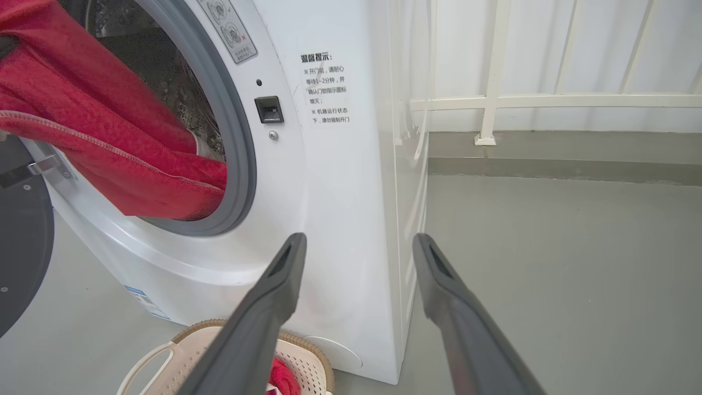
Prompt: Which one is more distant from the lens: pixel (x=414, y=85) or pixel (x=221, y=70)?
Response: pixel (x=414, y=85)

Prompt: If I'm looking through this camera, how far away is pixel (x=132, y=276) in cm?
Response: around 53.2 cm

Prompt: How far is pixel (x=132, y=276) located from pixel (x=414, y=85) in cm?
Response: around 62.3 cm

